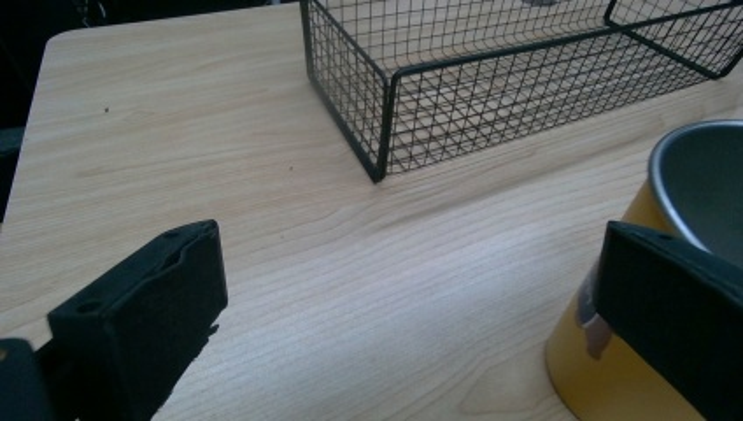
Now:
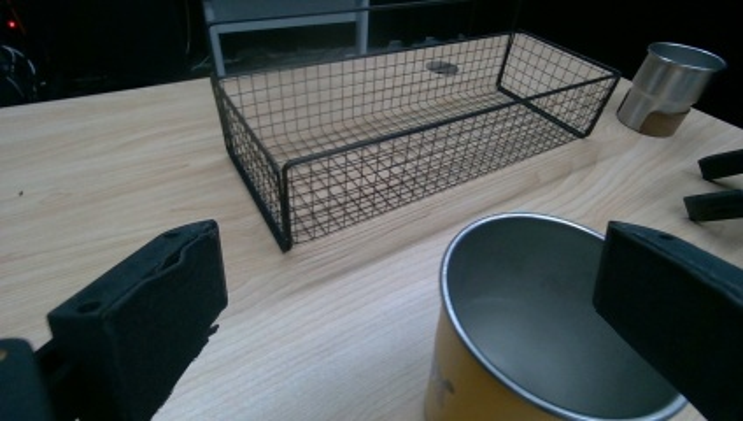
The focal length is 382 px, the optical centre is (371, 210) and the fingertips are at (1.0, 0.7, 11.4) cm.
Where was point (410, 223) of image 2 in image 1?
[513, 162]
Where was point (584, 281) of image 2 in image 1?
out of view
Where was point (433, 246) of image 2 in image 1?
[542, 188]
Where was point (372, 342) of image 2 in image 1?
[480, 285]
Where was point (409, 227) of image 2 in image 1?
[512, 165]
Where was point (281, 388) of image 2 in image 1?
[381, 324]
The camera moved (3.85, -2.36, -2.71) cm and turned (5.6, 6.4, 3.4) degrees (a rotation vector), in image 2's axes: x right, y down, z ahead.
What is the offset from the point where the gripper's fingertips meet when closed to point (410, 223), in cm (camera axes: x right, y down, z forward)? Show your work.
Same point in image 1: (513, 162)
Lens distortion: small
With the camera's turn undone = (513, 162) rotated by (-5.6, -6.4, -3.4) degrees = (463, 194)
Disparity in x = 463 - 410 = 53 px
Pixels from centre = 463 - 371 = 92 px
Depth = (focal length × move right - pixels from centre × move ahead) / disparity = (382 × 3.85 - 92 × (-2.71)) / 53 = (1470.7 - (-249.32)) / 53 = 1720.02 / 53 = 32.5 cm
Right of the camera = (x - centre x) × depth / focal length = (410 - 371) × 32.5 / 382 = 3.3 cm
Down from the camera = (y - centre y) × depth / focal length = (223 - 210) × 32.5 / 382 = 1.1 cm
From the fingertips = (right, down, depth) - fingertips = (3.3, 1.1, 32.5) - (1.0, 0.7, 11.4) = (2.3, 0.4, 21.1) cm
If I closed now, would that point be between the fingertips? no
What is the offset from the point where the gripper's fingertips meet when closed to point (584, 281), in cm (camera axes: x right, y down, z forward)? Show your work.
Same point in image 1: out of view, so can't triangulate
Depth by eye ≈ 16.9 cm
Right of the camera = (x - centre x) × depth / focal length = (584 - 371) × 16.9 / 382 = 9.4 cm
Down from the camera = (y - centre y) × depth / focal length = (281 - 210) × 16.9 / 382 = 3.1 cm
From the fingertips = (right, down, depth) - fingertips = (9.4, 3.1, 16.9) - (1.0, 0.7, 11.4) = (8.4, 2.4, 5.5) cm
If I closed now, would that point be between the fingertips? no
